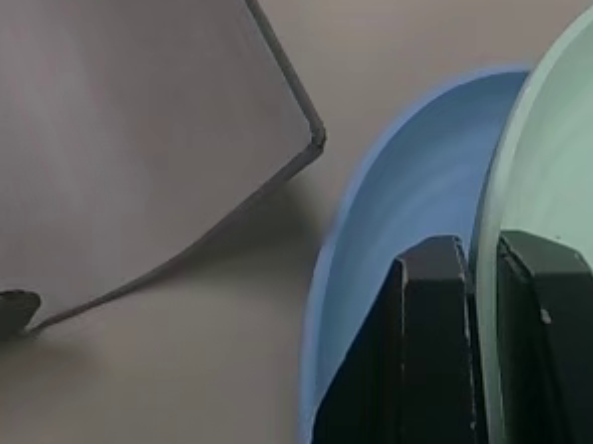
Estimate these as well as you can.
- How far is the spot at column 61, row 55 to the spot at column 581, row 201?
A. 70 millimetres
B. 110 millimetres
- B
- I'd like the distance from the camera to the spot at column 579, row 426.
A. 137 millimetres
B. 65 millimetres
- B
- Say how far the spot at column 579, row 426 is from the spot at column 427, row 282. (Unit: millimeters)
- 22 millimetres
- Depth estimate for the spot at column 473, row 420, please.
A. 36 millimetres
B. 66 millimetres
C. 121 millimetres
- B
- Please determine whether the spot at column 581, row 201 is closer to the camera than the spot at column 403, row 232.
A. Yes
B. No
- A
